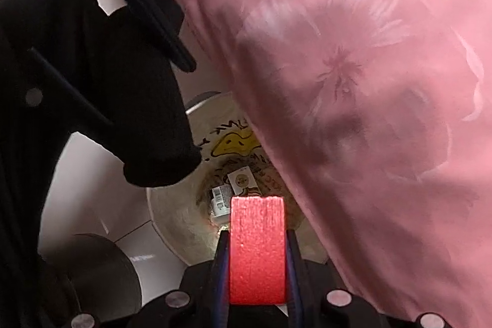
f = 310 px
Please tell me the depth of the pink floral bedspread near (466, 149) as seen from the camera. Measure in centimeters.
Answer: Approx. 12.7 centimeters.
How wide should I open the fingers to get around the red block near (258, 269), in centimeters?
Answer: Approx. 1.9 centimeters.
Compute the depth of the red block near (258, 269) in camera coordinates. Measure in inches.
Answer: Approx. 4.0 inches.
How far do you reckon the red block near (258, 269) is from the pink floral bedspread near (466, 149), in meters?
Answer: Approx. 0.115 meters.
